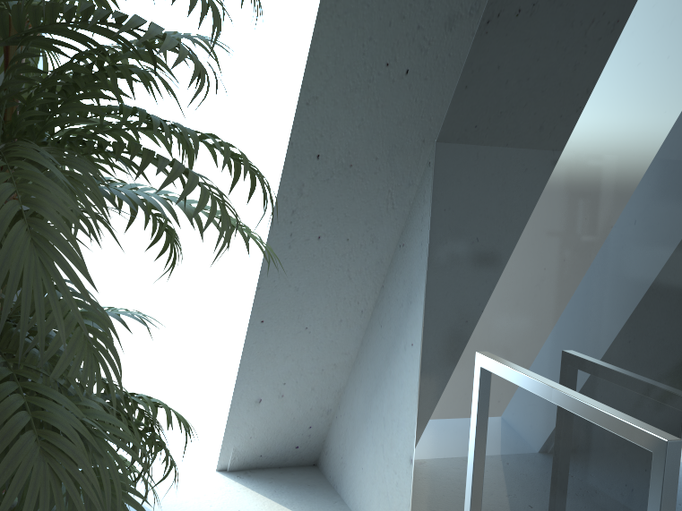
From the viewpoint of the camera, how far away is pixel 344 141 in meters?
2.29

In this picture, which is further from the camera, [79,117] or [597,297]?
[597,297]

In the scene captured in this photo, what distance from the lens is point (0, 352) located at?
1025 millimetres

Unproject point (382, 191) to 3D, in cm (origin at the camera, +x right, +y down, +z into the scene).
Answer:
(13, -20, 246)

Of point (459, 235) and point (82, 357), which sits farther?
point (459, 235)

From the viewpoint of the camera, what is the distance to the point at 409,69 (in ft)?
7.13

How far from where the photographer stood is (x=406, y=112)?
7.45 ft

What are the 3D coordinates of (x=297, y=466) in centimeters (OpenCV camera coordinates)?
(-19, 91, 342)

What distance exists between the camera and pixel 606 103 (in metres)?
1.59

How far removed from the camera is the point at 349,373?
10.0 ft

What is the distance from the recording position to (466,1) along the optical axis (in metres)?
2.07

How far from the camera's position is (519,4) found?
6.31 feet

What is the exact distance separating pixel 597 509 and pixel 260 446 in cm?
190

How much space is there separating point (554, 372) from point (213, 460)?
201cm

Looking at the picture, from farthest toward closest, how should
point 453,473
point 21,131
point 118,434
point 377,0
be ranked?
point 453,473
point 377,0
point 21,131
point 118,434

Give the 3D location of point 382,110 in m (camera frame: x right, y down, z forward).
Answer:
(0.12, -0.41, 2.25)

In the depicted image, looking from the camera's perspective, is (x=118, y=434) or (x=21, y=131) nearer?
(x=118, y=434)

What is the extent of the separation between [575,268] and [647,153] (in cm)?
30

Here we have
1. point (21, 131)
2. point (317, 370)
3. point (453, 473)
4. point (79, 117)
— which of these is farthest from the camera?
point (317, 370)

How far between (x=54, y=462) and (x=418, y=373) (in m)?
1.65

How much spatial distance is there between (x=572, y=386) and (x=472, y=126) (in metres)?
0.78

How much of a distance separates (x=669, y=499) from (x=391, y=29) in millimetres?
1341

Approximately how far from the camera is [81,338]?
105 cm
